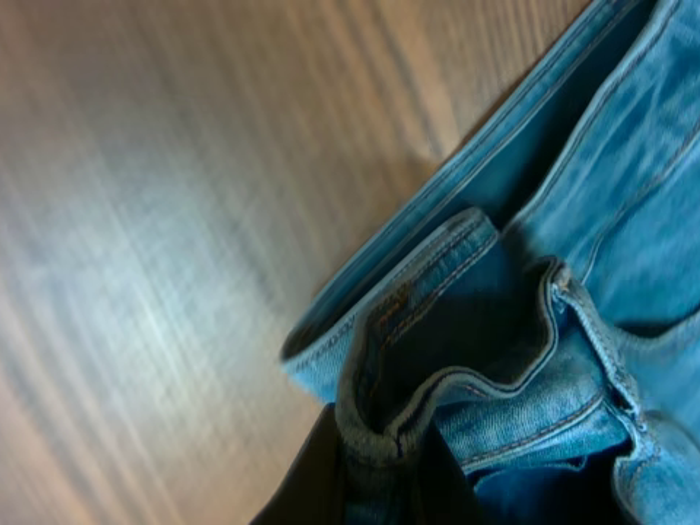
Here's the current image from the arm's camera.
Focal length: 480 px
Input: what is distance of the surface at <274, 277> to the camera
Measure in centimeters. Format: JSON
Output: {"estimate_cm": 17.7}
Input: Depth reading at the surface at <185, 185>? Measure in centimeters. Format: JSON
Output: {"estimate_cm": 16.7}
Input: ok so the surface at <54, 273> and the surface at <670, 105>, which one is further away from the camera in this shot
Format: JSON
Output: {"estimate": "surface at <54, 273>"}
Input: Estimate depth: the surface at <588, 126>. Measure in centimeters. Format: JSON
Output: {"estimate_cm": 15.2}
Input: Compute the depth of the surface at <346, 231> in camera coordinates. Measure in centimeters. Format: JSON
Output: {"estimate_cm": 17.0}
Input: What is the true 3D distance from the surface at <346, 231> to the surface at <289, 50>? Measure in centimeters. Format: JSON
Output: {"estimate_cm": 6.2}
